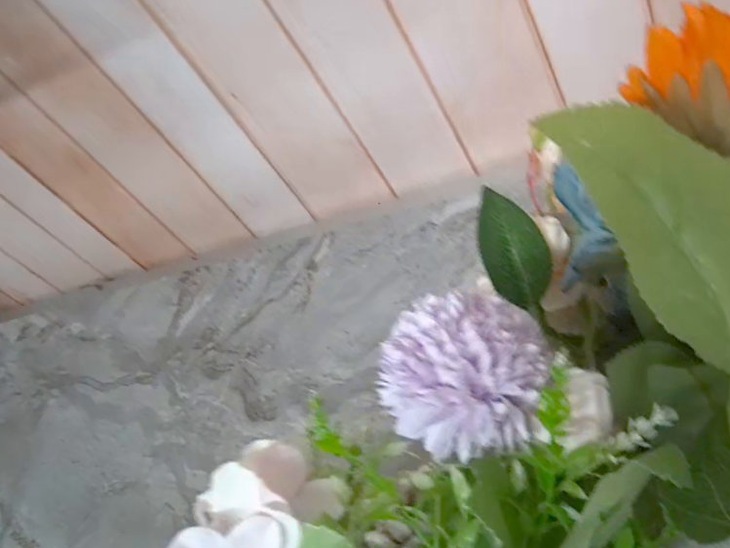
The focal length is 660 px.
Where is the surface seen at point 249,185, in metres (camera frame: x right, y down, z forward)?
(-0.082, -0.060, 0.555)

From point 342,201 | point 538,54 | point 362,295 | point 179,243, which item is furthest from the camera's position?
point 179,243

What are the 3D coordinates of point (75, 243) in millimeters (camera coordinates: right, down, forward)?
(-249, -18, 668)

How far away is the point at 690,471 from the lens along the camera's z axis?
0.588ft

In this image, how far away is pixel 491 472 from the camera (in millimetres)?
197

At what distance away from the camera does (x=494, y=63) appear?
0.417 m

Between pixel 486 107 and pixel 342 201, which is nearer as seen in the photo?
pixel 486 107

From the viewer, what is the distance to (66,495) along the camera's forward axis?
501 mm

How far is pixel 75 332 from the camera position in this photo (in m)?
0.633

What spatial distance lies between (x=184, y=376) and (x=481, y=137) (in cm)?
26.3

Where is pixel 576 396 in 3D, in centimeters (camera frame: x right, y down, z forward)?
(6.8, 3.7, 19.8)

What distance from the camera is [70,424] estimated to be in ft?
1.807

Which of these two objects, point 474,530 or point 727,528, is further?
point 474,530

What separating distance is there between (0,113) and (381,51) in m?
0.302

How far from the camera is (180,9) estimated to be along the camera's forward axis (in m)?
0.457

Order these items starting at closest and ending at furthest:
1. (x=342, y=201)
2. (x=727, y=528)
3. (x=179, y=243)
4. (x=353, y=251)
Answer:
(x=727, y=528) → (x=353, y=251) → (x=342, y=201) → (x=179, y=243)

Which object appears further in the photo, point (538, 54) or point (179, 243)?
point (179, 243)

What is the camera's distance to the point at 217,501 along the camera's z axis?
22.8 centimetres

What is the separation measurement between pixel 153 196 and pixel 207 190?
51mm

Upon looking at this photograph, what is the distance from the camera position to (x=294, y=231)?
22.17 inches

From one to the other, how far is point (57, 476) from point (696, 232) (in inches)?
19.41

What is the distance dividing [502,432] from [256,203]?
0.403m

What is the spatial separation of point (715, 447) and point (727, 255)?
0.059 m
